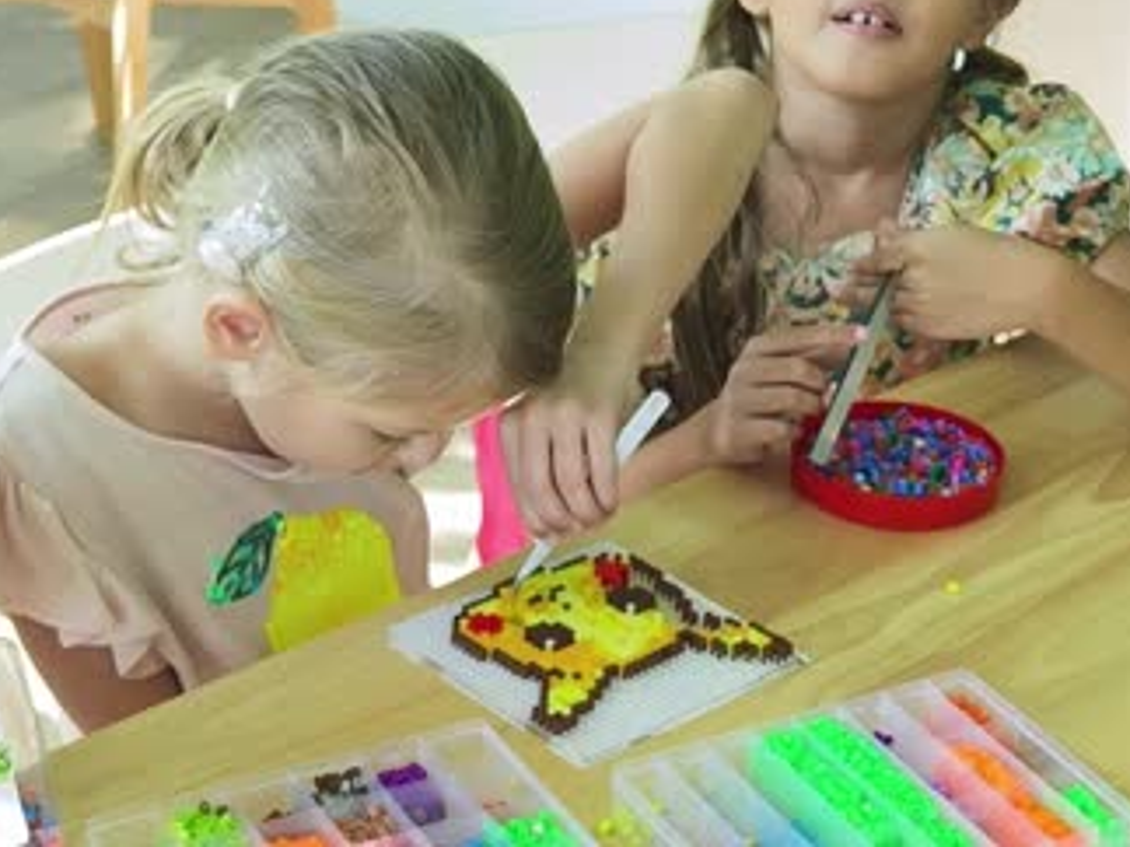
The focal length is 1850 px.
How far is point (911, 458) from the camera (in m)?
0.973
